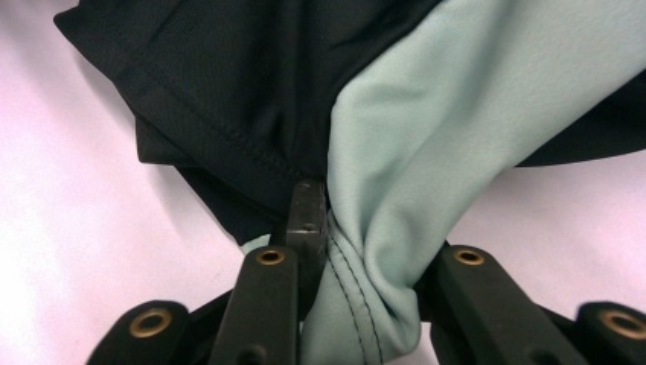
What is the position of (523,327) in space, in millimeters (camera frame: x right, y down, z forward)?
(32, 24, 53)

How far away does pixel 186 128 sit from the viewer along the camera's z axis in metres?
0.103

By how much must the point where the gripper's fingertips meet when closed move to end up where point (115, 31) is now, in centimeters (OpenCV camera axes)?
(-8.0, -5.9, 0.0)

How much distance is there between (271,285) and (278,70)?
7.9 centimetres

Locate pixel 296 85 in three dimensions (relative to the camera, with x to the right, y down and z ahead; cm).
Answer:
(-0.9, -3.3, 11.2)

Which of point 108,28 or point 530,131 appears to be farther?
point 108,28

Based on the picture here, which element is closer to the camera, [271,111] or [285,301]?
[285,301]

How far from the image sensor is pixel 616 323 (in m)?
0.057

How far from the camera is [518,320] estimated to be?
2.14 inches

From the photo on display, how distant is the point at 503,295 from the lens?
61mm

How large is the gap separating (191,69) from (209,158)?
0.034 meters

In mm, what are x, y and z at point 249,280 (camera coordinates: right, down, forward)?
(-14, 19, 64)

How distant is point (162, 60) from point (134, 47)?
0.42 inches

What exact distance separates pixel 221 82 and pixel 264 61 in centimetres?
1.7

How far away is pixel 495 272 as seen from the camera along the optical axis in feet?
0.217

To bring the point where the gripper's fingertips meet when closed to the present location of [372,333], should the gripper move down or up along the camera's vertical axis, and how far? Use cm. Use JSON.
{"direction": "down", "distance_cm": 2.7}

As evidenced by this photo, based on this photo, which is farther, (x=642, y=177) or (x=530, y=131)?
(x=642, y=177)

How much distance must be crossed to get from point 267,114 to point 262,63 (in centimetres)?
1.9

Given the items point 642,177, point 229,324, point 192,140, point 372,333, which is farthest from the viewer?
point 642,177

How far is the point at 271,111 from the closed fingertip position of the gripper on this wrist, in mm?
40

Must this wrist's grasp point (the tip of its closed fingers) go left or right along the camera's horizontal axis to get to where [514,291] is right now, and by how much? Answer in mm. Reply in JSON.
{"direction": "right", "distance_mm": 27}

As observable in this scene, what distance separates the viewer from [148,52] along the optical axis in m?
0.114

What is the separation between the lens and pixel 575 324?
0.060m

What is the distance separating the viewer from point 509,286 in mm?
63

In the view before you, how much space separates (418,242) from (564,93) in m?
0.043

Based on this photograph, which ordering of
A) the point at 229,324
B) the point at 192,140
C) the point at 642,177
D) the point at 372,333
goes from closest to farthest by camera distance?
the point at 229,324
the point at 372,333
the point at 192,140
the point at 642,177

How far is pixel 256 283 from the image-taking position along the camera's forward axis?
0.208ft
